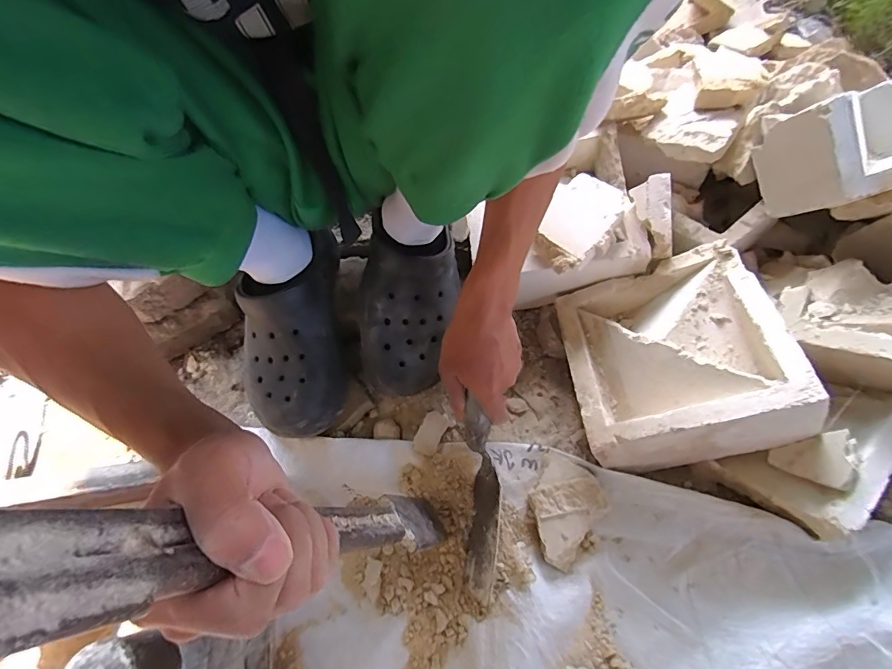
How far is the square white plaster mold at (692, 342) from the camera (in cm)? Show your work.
Edge pixels: (584, 429), (810, 361)
True size: about 25.6 cm
Size in pixels = sqrt((810 - 584)^2 + (429 - 361)^2) = 236 px
Focal length: about 440 px
Distance = focal length * true size / size in pixels = 440 * 25.6 / 236 = 47.7 cm
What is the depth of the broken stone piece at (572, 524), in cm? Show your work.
Edge pixels: (543, 485), (567, 571)
True size: about 9.2 cm
Size in pixels = sqrt((567 - 543)^2 + (571 - 485)^2) = 89 px
Distance = focal length * true size / size in pixels = 440 * 9.2 / 89 = 45.5 cm
